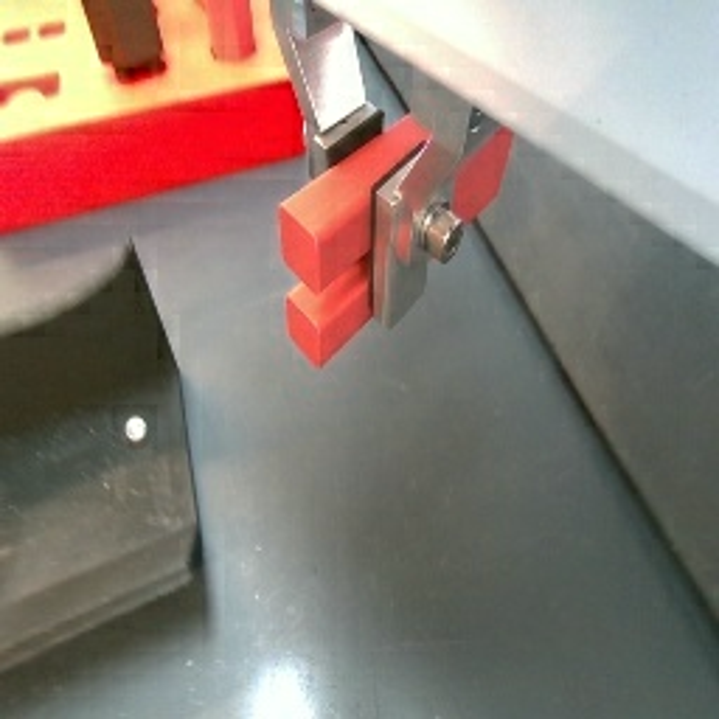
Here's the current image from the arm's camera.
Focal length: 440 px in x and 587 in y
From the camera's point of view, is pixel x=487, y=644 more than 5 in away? Yep
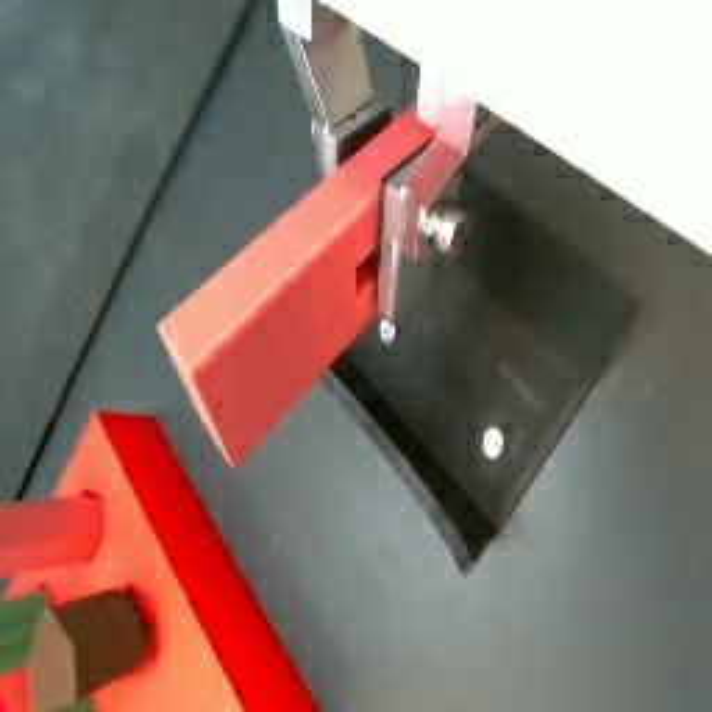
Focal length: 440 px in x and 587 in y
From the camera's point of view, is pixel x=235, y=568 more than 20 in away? Nope
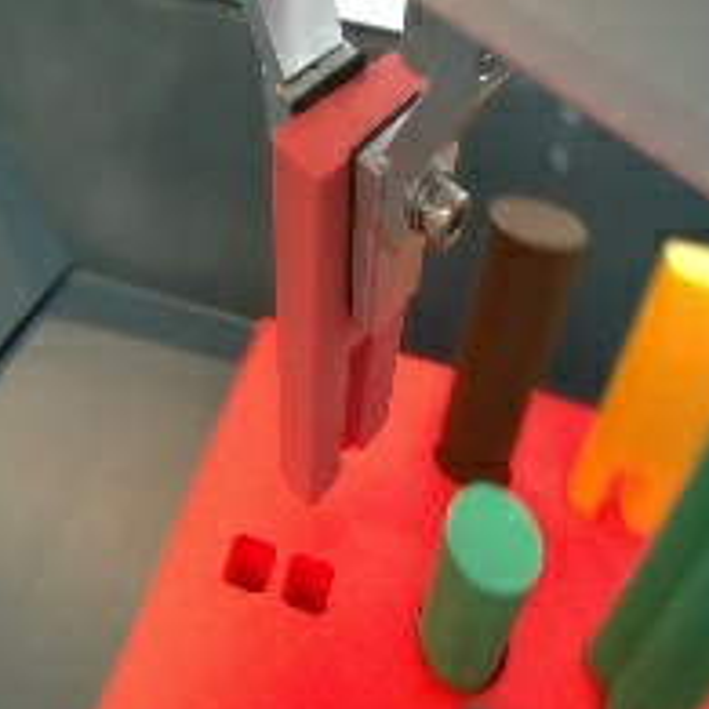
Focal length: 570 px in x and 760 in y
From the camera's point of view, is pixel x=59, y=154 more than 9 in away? Yep
